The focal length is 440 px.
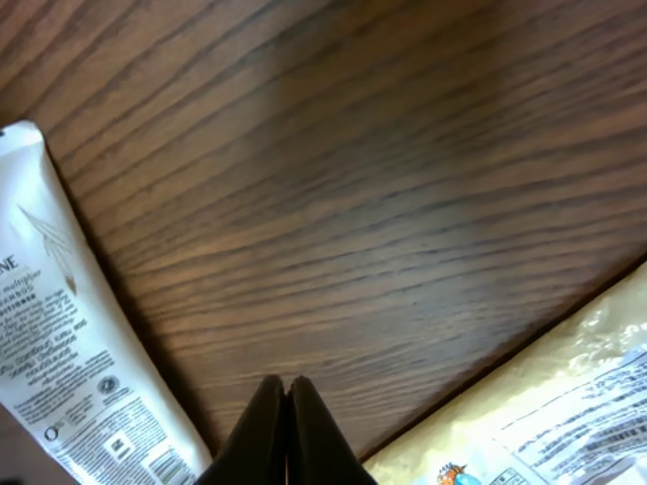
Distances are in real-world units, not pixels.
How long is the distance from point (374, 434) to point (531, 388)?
3.25 inches

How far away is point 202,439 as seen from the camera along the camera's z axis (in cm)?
23.9

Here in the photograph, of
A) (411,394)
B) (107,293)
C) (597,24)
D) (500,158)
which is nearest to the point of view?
(597,24)

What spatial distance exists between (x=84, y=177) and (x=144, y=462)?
13.2 cm

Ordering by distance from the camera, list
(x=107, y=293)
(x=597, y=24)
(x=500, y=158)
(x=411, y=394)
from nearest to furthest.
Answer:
(x=597, y=24)
(x=500, y=158)
(x=107, y=293)
(x=411, y=394)

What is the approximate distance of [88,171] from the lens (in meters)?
0.154

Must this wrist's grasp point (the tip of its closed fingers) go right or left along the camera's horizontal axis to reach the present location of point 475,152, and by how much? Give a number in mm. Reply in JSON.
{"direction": "right", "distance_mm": 54}

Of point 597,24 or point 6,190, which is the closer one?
point 597,24

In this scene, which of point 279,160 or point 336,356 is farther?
point 336,356

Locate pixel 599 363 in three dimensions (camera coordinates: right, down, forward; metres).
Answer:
(0.094, 0.041, 0.158)

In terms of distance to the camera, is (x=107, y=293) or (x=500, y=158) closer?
(x=500, y=158)

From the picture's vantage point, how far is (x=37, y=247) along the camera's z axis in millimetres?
147

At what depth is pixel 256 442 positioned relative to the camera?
0.211 feet

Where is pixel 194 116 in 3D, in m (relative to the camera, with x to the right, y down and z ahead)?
(-0.042, -0.041, 0.139)

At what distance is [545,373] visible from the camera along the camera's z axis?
16.8 centimetres

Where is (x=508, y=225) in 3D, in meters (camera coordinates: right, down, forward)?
(0.061, -0.006, 0.149)

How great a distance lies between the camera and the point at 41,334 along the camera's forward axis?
156 millimetres

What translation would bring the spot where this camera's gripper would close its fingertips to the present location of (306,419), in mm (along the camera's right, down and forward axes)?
(6, -5, -22)

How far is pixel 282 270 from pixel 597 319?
0.110 meters

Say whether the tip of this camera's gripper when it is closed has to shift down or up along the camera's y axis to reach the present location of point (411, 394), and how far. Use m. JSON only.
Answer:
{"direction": "down", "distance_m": 0.033}

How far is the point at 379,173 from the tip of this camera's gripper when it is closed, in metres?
0.080

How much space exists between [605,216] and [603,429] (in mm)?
80

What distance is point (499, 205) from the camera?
0.146m

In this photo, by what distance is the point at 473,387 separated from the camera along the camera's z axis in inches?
7.37

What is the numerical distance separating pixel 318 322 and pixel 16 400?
122 mm

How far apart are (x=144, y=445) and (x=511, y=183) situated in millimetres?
185

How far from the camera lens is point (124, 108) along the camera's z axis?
0.139 m
